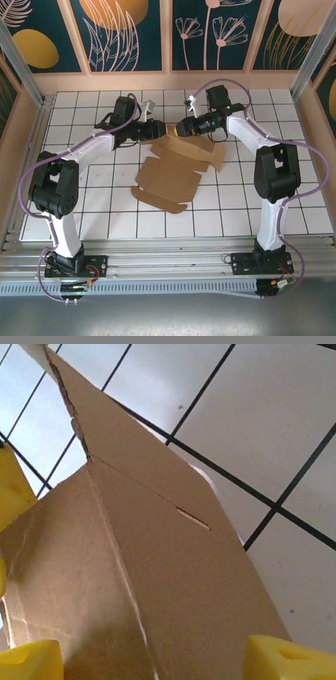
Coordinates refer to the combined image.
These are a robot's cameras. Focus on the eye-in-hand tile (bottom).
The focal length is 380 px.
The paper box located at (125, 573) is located 2.2 cm from the end effector's fingertips.
